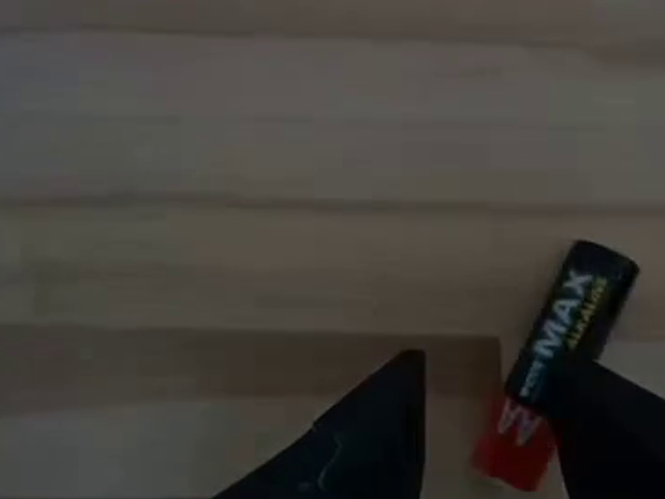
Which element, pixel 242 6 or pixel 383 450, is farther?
pixel 242 6

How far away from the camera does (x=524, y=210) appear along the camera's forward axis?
12.0cm

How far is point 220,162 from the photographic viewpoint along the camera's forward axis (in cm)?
13.6

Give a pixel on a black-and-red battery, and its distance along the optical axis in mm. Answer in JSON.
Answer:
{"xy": [576, 342], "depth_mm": 105}

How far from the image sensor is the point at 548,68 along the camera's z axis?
4.80 inches

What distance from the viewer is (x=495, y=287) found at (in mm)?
120

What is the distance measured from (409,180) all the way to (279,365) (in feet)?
0.157

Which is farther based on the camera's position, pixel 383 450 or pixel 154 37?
pixel 154 37

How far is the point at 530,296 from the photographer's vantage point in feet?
0.389

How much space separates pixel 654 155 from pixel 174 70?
106 mm

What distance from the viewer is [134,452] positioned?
0.134m

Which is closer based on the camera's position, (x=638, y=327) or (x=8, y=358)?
(x=638, y=327)

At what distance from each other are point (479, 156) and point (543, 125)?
0.050 ft

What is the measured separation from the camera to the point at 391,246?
0.126 meters

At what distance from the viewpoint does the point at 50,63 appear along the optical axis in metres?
0.146

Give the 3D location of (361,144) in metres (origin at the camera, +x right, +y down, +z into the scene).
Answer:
(0.007, -0.023, 0.129)

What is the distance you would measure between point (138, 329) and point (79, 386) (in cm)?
1.8

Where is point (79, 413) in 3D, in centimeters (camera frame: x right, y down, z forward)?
(-5.3, 3.5, 13.7)
